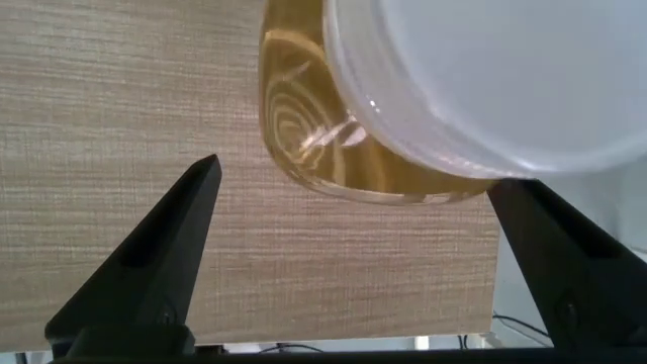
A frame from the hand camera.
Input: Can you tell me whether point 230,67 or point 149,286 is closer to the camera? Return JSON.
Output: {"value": "point 149,286"}
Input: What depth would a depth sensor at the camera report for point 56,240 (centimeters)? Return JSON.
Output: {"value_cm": 19.6}
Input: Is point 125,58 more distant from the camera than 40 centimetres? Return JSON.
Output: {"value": false}
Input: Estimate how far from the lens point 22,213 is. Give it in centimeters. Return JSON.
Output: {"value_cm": 19.2}
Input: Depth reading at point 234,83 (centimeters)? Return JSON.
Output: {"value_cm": 19.8}
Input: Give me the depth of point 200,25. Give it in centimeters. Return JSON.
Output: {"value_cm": 19.2}
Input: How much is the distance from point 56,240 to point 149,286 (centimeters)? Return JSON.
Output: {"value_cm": 17.7}
